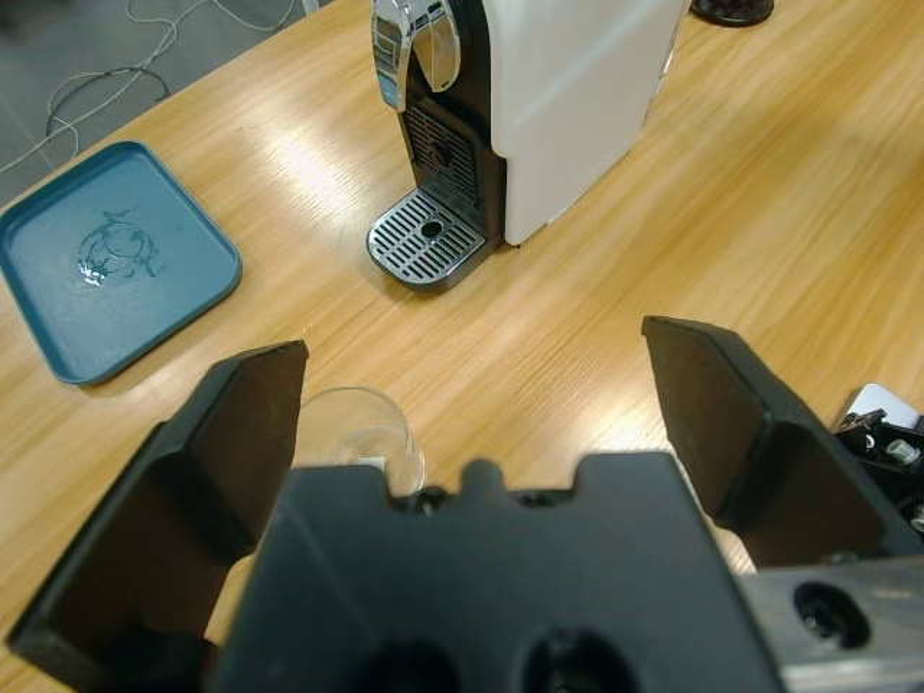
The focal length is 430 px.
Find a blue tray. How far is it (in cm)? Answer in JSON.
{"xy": [113, 259], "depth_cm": 38.3}
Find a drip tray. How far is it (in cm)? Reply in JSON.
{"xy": [419, 241], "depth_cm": 35.2}
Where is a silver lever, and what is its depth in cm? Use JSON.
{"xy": [406, 25], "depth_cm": 21.0}
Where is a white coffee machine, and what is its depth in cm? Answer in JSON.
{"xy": [521, 97], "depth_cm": 24.3}
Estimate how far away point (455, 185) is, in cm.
32.4
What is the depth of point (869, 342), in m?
0.332
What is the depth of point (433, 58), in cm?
22.9
